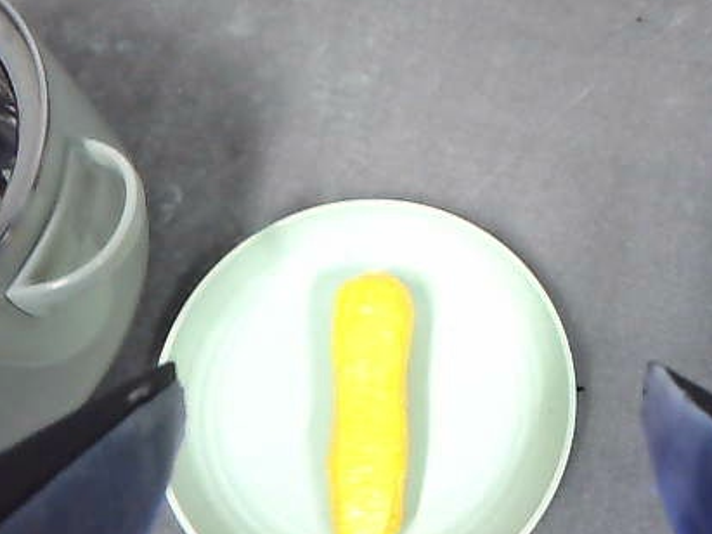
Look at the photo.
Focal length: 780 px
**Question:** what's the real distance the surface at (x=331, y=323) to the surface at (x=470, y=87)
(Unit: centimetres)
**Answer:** around 17.0 centimetres

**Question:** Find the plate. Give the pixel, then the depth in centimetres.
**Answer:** (x=504, y=392), 38.4 centimetres

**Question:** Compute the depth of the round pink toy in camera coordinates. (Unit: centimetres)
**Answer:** No round pink toy in view, so I can't say.

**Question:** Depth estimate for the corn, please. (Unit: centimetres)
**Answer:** around 35.4 centimetres

